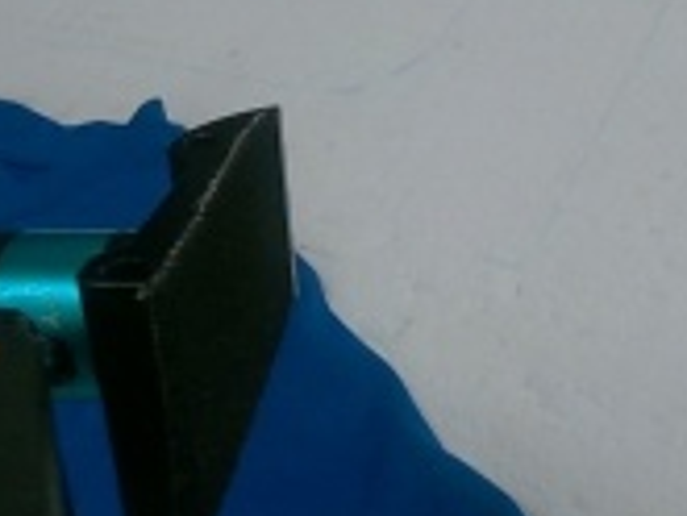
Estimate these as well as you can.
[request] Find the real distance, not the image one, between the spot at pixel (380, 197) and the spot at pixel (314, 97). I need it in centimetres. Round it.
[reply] 6 centimetres.
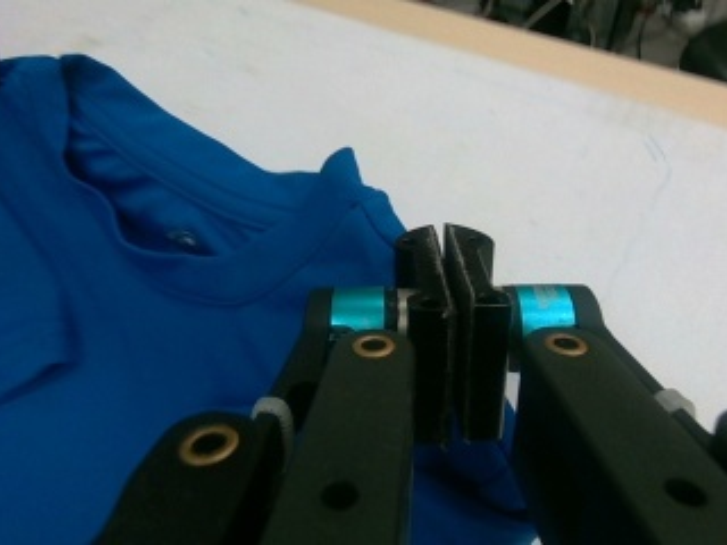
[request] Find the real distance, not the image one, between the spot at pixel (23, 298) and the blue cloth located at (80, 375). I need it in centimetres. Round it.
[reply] 5 centimetres.
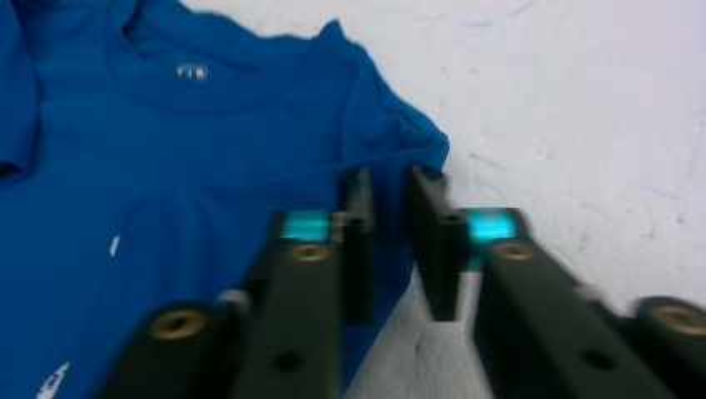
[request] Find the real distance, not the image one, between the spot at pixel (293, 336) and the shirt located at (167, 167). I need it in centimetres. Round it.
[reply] 12 centimetres.
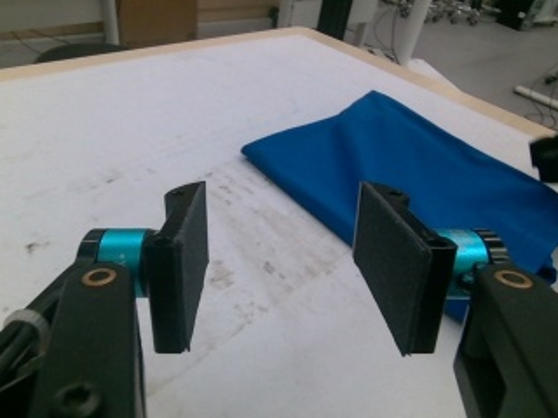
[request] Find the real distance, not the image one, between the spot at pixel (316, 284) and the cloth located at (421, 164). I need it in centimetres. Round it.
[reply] 18 centimetres.
